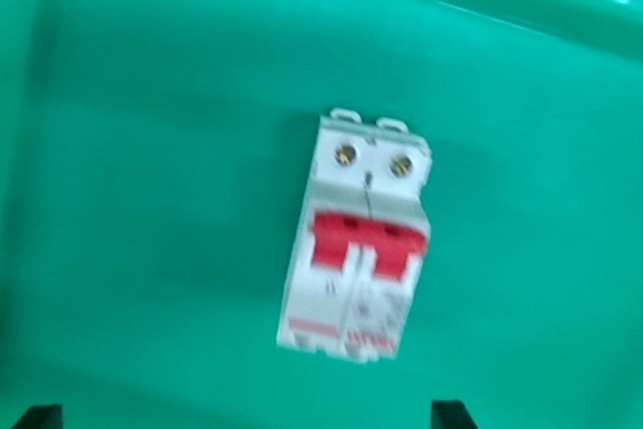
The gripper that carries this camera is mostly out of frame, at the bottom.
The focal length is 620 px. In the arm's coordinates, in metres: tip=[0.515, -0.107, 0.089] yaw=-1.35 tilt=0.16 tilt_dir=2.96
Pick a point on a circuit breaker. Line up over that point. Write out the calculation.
Circuit breaker: pixel (354, 257)
Spot straight below the gripper: (273, 275)
Error right in the image: about 0.028 m
Error up in the image: about 0.036 m
Image right, in the arm's axes = (cos(yaw), sin(yaw)) = (cos(-1.35), sin(-1.35)) = (0.219, -0.976)
Image up, in the arm's axes = (-sin(yaw), cos(yaw)) = (0.976, 0.219)
Move = error right * image right + error up * image up = 0.028 * (0.219, -0.976) + 0.036 * (0.976, 0.219) = (0.041, -0.019) m
New position = tip + move = (0.515, -0.107) + (0.041, -0.019) = (0.556, -0.126) m
Distance to move = sqrt(0.041^2 + (-0.019)^2) = 0.045 m
Lined up before the move (within 0.02 m)? 0.045 >= 0.02, so no
